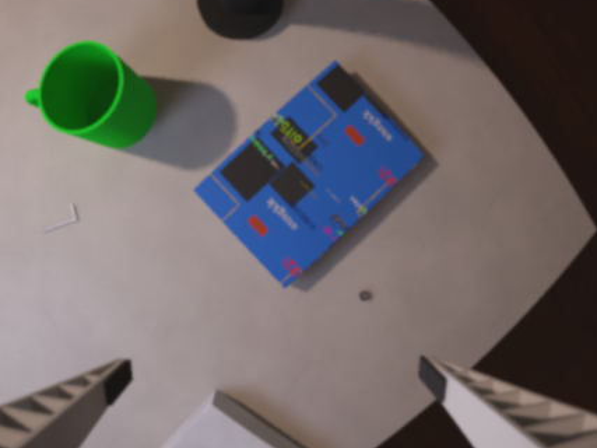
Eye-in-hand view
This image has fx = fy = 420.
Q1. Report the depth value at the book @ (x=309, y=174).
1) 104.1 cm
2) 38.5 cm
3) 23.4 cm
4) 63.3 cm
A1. 2

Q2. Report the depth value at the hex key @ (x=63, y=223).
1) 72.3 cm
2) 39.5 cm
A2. 2

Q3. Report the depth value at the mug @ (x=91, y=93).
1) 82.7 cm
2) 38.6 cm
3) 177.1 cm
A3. 2

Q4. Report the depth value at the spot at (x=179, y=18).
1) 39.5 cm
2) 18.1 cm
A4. 1

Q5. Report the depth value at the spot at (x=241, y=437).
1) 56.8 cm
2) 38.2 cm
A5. 2

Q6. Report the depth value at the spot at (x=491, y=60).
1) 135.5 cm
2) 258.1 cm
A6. 1

